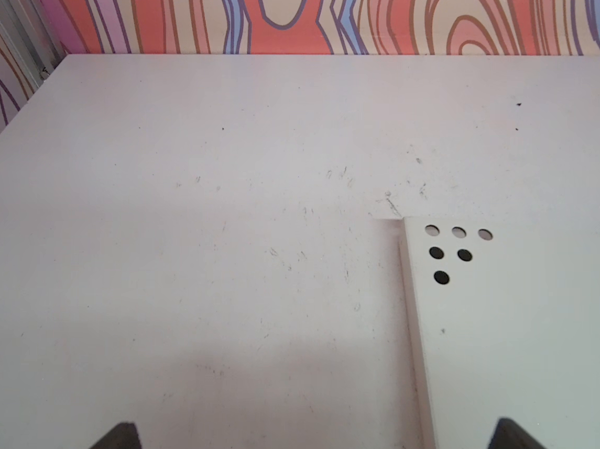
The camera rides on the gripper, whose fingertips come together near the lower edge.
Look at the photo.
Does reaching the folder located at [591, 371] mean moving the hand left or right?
right
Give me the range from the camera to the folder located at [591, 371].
16.6 cm
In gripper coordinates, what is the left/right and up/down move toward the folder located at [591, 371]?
13.5 cm to the right, 3.6 cm down
